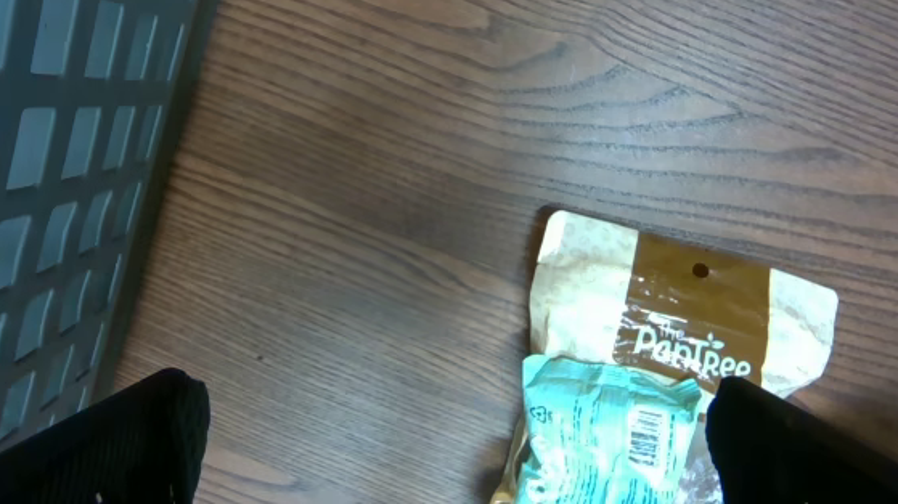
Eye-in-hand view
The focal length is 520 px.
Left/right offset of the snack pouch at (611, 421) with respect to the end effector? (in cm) 7.4 to the right
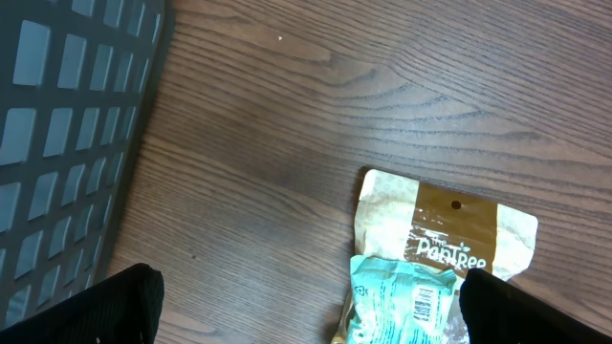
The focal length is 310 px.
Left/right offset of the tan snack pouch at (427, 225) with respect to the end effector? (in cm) 9.5 to the right
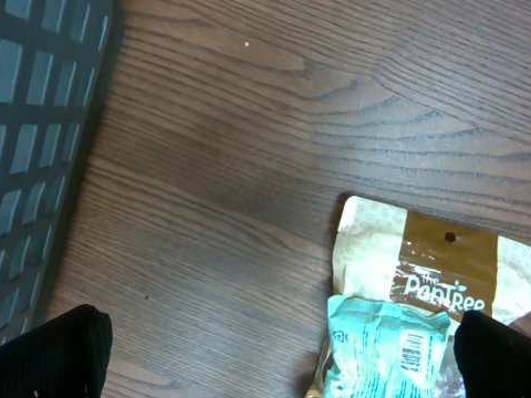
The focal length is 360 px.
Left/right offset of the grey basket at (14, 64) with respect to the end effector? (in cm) 11.1 to the left
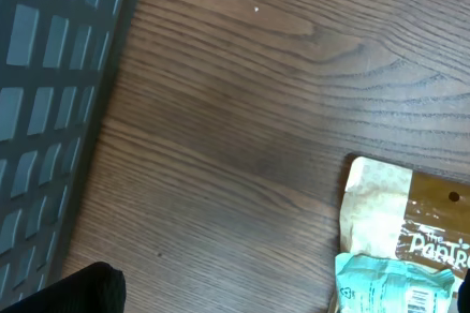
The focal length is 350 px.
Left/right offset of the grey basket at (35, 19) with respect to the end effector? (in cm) 10.9 to the left
